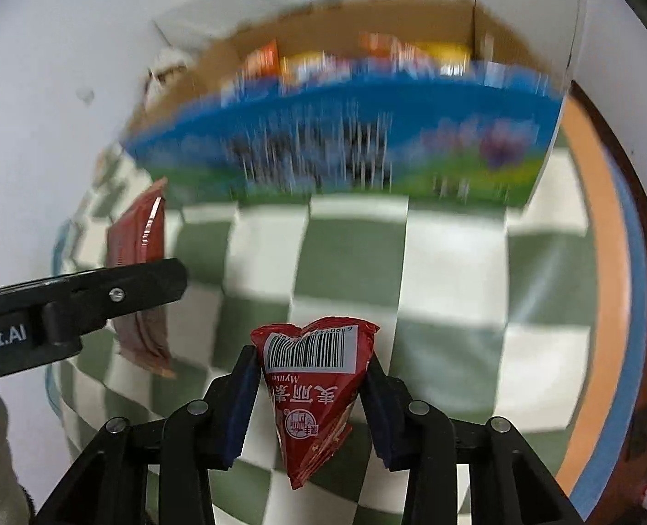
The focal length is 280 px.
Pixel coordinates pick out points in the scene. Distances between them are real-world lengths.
Q: distance between the spot at x=176, y=120 and the spot at x=478, y=382? Answer: The Euclidean distance from the spot at x=176, y=120 to the spot at x=478, y=382 measures 29.2 cm.
If I drew a straight line from the spot at x=387, y=145 to the spot at x=515, y=103, how long would it be? Answer: The straight-line distance between the spot at x=387, y=145 and the spot at x=515, y=103 is 9.4 cm.
If you measured straight from the spot at x=465, y=452 to the spot at x=155, y=393 with a ruler, what would you get? Answer: distance from the spot at x=465, y=452 to the spot at x=155, y=393 is roughly 26.8 cm
What's the distance to the spot at x=465, y=452 from the camera position? Answer: The distance between the lens and the spot at x=465, y=452 is 6.0 cm.
Which one is less deep in the scene, the spot at x=515, y=103 or the spot at x=155, y=393? Answer: Of the spot at x=515, y=103 and the spot at x=155, y=393, nearest the camera position is the spot at x=515, y=103.
From where the camera sits, does the spot at x=387, y=145 lie nearer than the spot at x=146, y=400? Yes or no? Answer: Yes.
